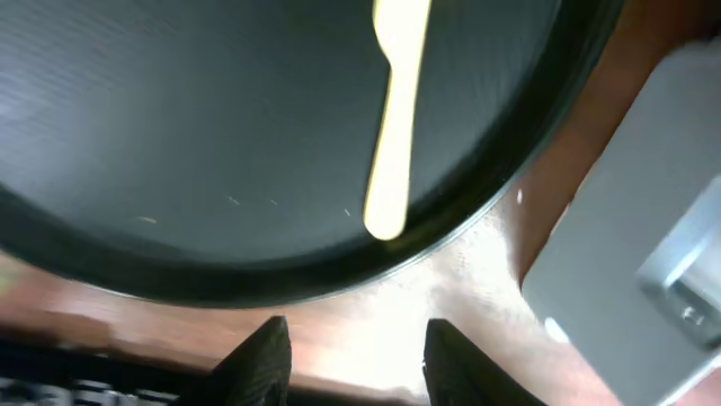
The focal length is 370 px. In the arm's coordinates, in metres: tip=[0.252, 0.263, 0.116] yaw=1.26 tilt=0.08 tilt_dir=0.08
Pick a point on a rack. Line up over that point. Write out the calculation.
Rack: at (631, 259)
Going straight down, the gripper lands at: (351, 155)
Error right in the image ≈ 0.127 m
Error up in the image ≈ -0.027 m
Image right, in the arm's axes = (cos(yaw), sin(yaw)) = (cos(1.26), sin(1.26)) = (0.306, 0.952)
Image up, in the arm's axes = (-sin(yaw), cos(yaw)) = (-0.952, 0.306)
Move = error right × image right + error up × image up = 0.127 × (0.306, 0.952) + (-0.027) × (-0.952, 0.306) = (0.065, 0.113) m
Goal = tip + move = (0.252, 0.263) + (0.065, 0.113) = (0.317, 0.376) m
Distance to move = √(0.065² + 0.113²) = 0.130 m
Lined up before the move (within 0.02 m)? 0.130 ≥ 0.02, so no
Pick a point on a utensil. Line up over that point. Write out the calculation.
Utensil: at (393, 124)
Going straight down, the gripper lands at: (351, 155)
Error right in the image ≈ 0.022 m
Error up in the image ≈ 0.019 m
Image right, in the arm's axes = (cos(yaw), sin(yaw)) = (cos(1.26), sin(1.26)) = (0.306, 0.952)
Image up, in the arm's axes = (-sin(yaw), cos(yaw)) = (-0.952, 0.306)
Move = error right × image right + error up × image up = 0.022 × (0.306, 0.952) + 0.019 × (-0.952, 0.306) = (-0.011, 0.027) m
Goal = tip + move = (0.252, 0.263) + (-0.011, 0.027) = (0.241, 0.290) m
Distance to move = √((-0.011)² + 0.027²) = 0.029 m
Lined up before the move (within 0.02 m)? 0.029 ≥ 0.02, so no
